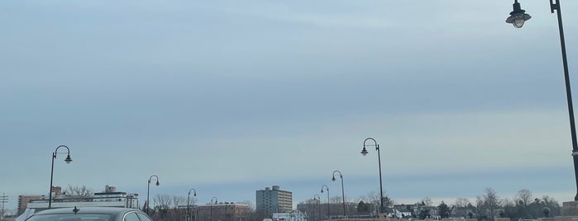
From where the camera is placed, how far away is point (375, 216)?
5388cm

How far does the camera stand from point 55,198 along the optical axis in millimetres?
73062

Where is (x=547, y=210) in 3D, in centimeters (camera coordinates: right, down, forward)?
(1104, 428, 2536)

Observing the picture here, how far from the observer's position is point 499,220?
28812 mm

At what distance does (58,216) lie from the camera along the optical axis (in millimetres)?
8883

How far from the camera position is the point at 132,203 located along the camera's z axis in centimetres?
7556

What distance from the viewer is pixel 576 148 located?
42.1 ft

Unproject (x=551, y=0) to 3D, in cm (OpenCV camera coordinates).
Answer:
(616, -258, 1392)

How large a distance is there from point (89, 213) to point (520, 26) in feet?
32.0

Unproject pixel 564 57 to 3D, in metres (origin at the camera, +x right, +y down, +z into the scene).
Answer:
(6.24, -1.21, 13.48)

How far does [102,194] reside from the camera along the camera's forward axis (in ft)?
255

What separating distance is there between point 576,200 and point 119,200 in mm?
47744

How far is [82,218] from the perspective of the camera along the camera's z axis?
8766 millimetres

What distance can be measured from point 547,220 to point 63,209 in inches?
605

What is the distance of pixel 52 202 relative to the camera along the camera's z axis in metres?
56.7
